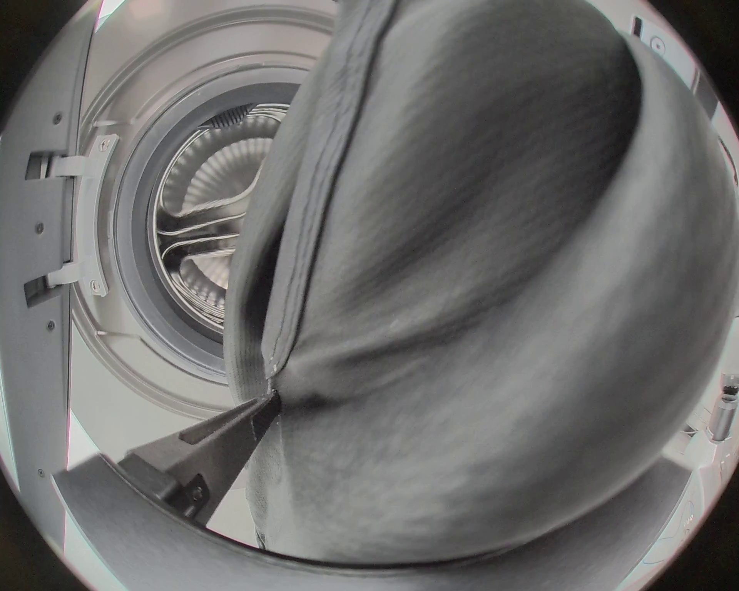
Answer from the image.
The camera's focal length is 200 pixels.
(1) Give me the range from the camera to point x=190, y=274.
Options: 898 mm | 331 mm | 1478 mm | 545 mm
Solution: 331 mm
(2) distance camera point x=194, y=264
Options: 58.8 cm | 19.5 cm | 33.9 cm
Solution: 33.9 cm
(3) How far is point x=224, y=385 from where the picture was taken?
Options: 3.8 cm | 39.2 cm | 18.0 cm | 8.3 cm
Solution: 18.0 cm
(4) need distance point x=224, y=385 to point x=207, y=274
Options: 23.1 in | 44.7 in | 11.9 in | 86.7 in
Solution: 11.9 in
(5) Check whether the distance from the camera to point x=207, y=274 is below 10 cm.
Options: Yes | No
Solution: No
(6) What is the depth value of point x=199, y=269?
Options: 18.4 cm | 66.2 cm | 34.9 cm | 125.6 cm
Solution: 34.9 cm
